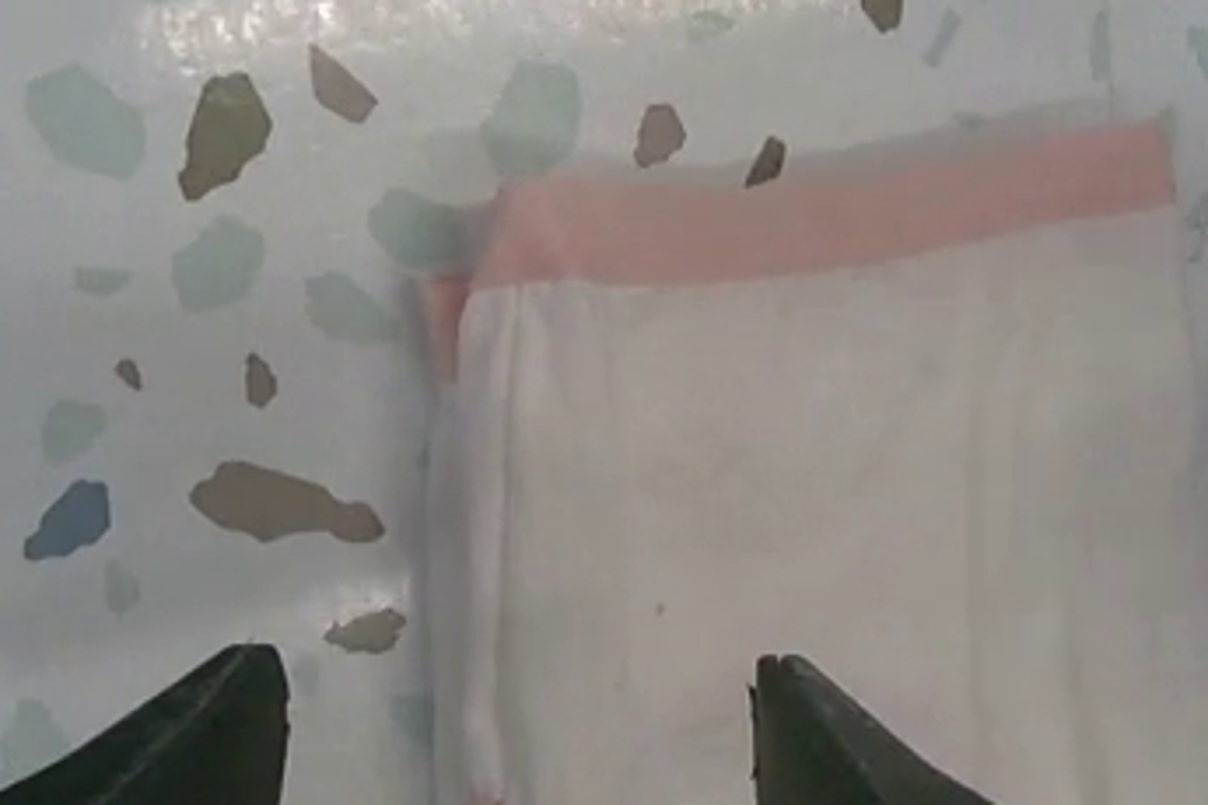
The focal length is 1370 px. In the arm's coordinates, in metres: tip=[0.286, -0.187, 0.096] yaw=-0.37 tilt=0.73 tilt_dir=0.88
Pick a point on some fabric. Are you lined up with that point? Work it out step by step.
Fabric: at (863, 425)
Where the gripper would land if lowered straight down: (396, 524)
Offset right in the image ≈ 0.087 m
Offset up in the image ≈ 0.014 m
Image right, in the arm's axes = (cos(yaw), sin(yaw)) = (cos(-0.37), sin(-0.37)) = (0.932, -0.362)
Image up, in the arm's axes = (-sin(yaw), cos(yaw)) = (0.362, 0.932)
Move = offset right · image right + offset up · image up = 0.087 · (0.932, -0.362) + 0.014 · (0.362, 0.932) = (0.086, -0.018) m
Goal = tip + move = (0.286, -0.187) + (0.086, -0.018) = (0.372, -0.205) m
Length of the move = √(0.086² + (-0.018)²) = 0.088 m
Lined up (within 0.02 m)? 0.088 ≥ 0.02, so no
